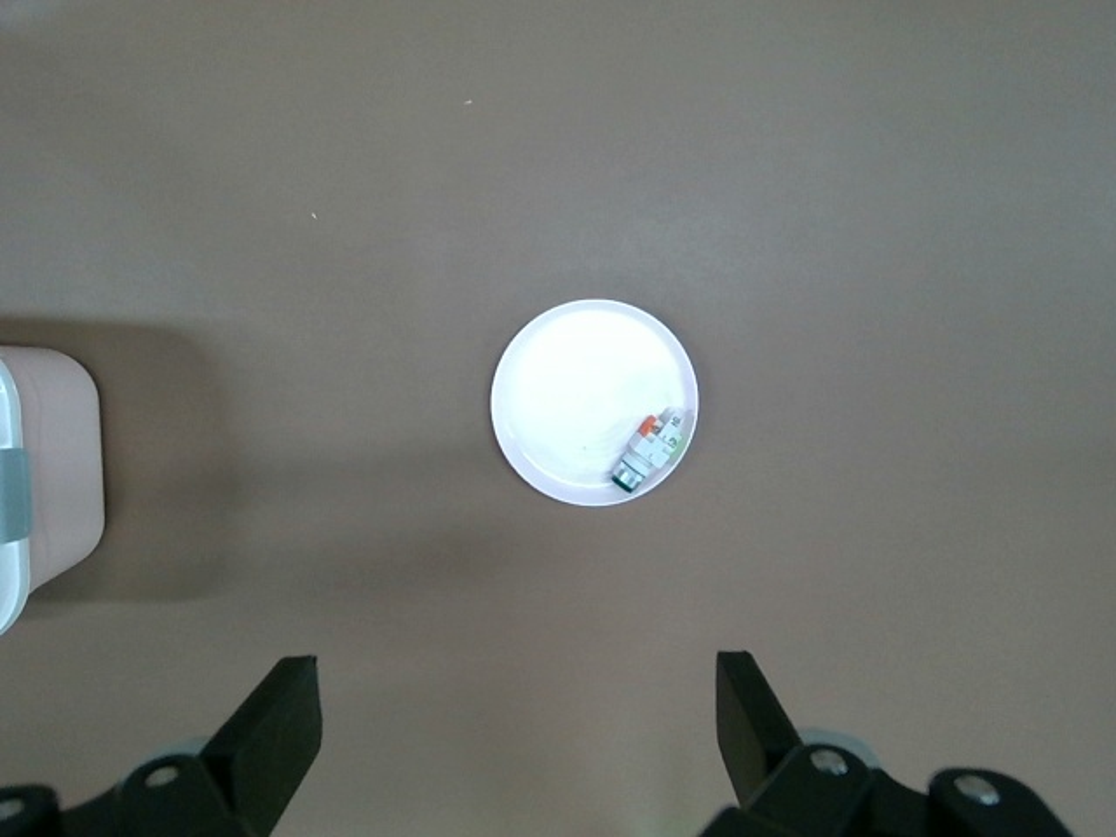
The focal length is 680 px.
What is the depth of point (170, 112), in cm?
57.8
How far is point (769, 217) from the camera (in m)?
0.602
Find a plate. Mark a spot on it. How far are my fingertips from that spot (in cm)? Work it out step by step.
Where the fingertips would meet: pixel (517, 666), depth ≈ 16.4 cm
Plate: pixel (595, 367), depth ≈ 61.1 cm
Forward = object depth − fingertip depth = 61.1 − 16.4 = 44.7 cm
Right of the fingertips ≈ 4.1 cm
Down from the fingertips ≈ -10.9 cm
Distance = √(forward² + right² + down²) = √(44.7² + 4.1² + (-10.9)²) = 46.2 cm
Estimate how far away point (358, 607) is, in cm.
63.3
